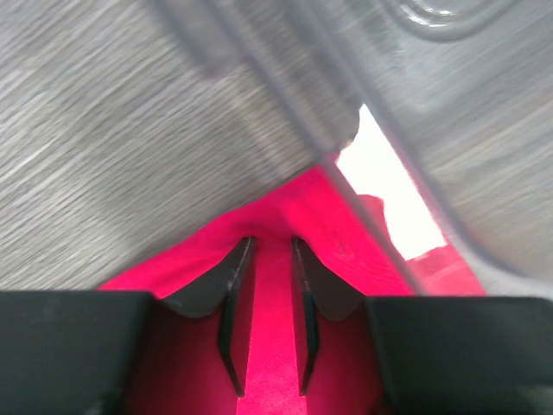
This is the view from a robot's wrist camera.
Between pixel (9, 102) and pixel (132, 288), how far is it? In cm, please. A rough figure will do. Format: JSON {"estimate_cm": 9}
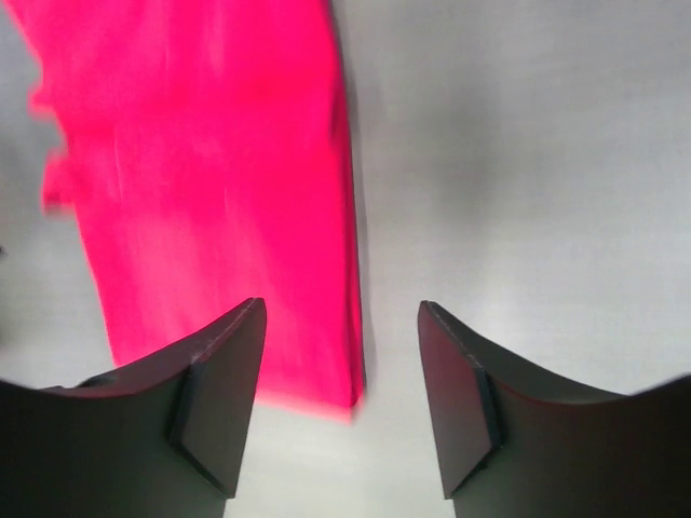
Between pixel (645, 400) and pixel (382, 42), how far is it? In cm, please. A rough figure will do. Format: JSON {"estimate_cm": 18}
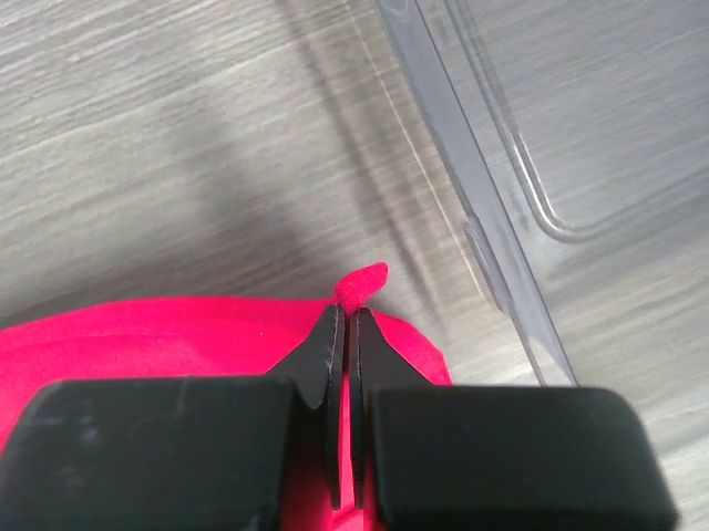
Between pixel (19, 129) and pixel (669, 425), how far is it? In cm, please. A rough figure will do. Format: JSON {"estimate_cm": 41}
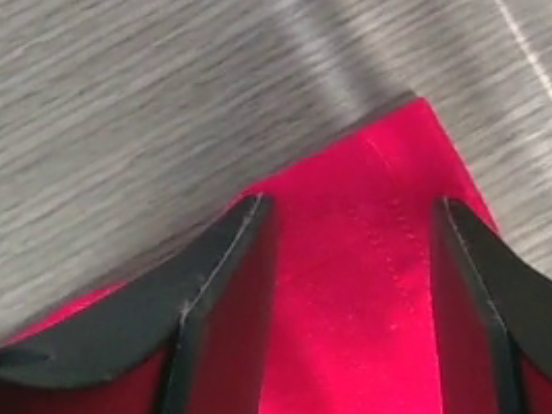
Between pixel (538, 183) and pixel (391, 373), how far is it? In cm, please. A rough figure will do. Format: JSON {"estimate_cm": 5}
